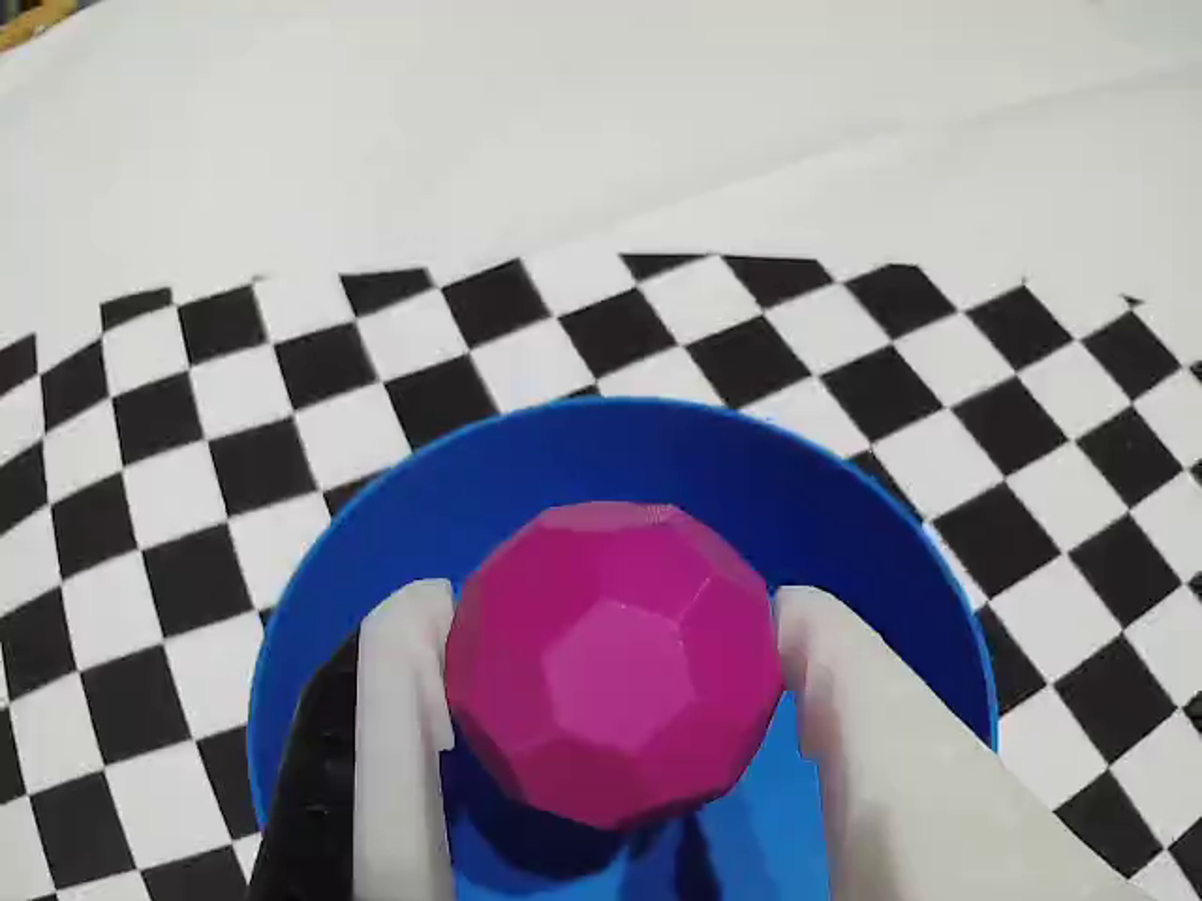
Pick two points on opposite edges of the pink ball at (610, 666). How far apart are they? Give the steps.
Actual span: about 3.6 cm
Endpoints: (447, 666), (778, 666)
Span in pixels = 778 - 447 = 331 px
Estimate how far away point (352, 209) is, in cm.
23.6
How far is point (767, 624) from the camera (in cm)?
11.3
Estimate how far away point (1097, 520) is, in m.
0.19
